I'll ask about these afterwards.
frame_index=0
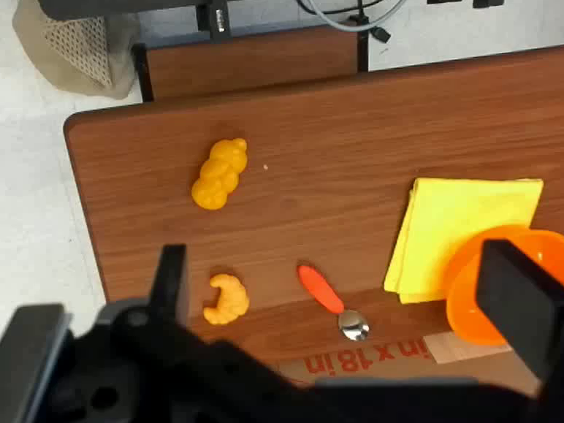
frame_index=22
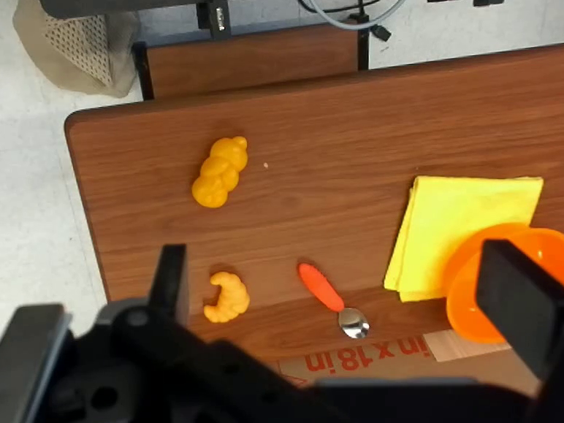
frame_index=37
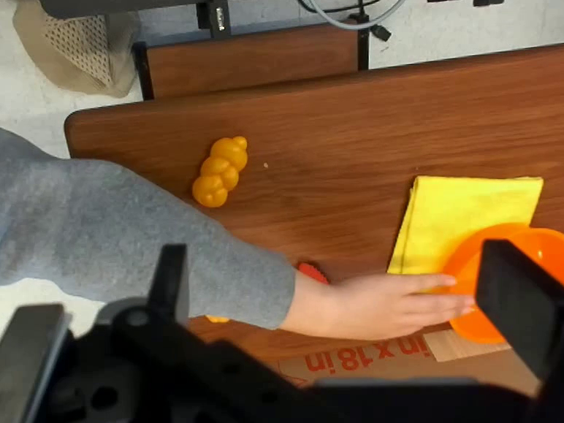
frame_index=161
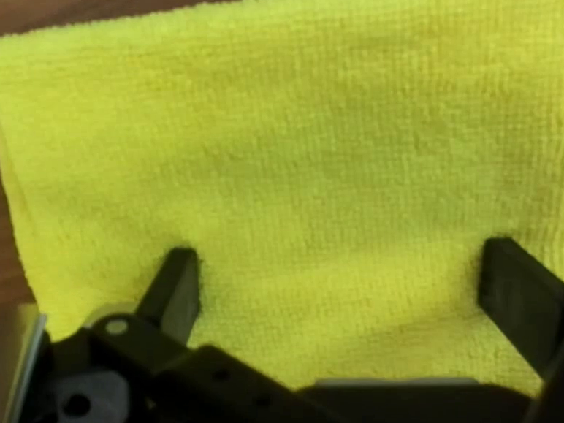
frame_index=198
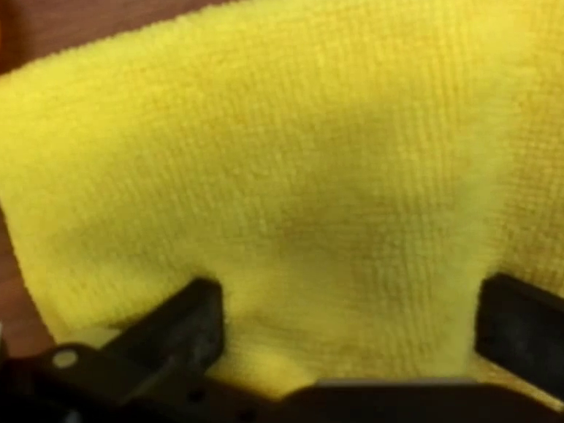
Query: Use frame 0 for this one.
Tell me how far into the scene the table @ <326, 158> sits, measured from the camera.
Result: Somewhere near 0.584 meters.
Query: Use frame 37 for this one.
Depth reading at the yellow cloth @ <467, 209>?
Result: The depth is 0.646 meters.
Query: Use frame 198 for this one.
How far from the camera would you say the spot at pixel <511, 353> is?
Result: I'd estimate 0.148 meters.
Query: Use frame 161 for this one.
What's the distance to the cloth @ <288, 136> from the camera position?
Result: Somewhere near 0.144 meters.
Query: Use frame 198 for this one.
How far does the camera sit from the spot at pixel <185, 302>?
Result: Close to 0.137 meters.
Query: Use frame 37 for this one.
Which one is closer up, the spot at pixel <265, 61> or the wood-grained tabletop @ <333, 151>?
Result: The wood-grained tabletop @ <333, 151>, it seems.
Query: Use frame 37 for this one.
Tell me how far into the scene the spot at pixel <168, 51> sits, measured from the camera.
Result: Its depth is about 1.138 meters.
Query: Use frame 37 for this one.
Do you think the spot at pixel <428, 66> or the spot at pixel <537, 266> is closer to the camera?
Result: The spot at pixel <537, 266> sits closer.
